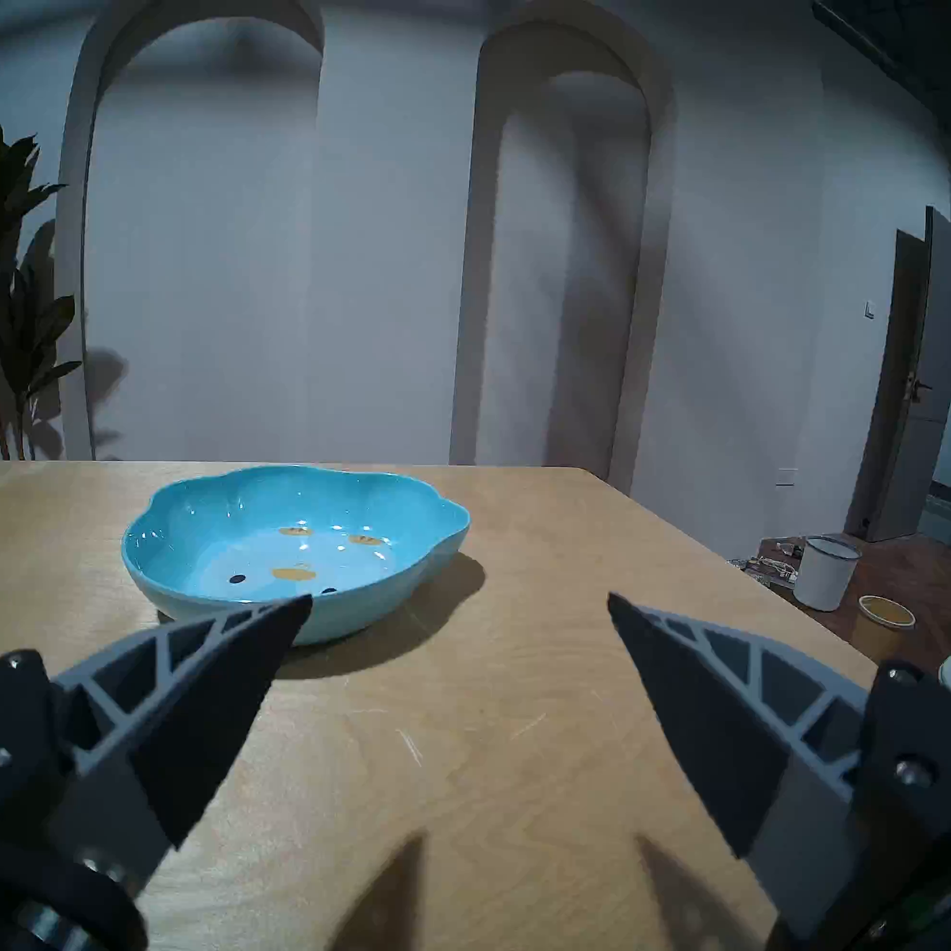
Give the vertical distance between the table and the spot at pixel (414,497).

Relative to the table, the height of the spot at pixel (414,497) is 0.040 meters.

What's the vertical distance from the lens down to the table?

The lens's height over the table is 0.180 meters.

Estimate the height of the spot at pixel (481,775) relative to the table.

The spot at pixel (481,775) is 0.000 meters above the table.

